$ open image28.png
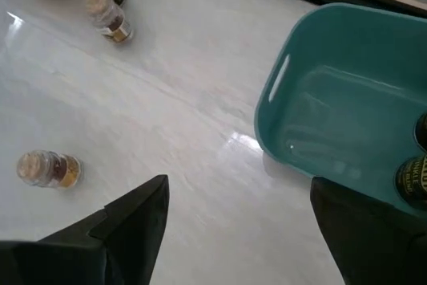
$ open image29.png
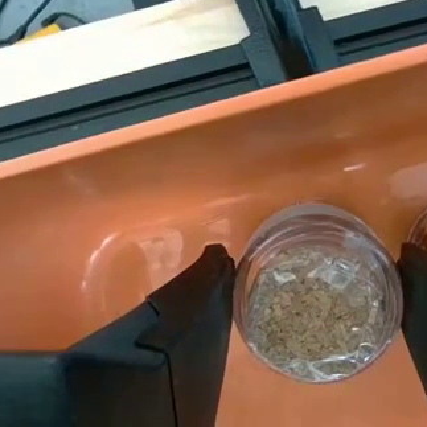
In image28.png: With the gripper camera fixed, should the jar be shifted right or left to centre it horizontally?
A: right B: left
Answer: A
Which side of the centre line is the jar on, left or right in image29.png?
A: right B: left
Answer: A
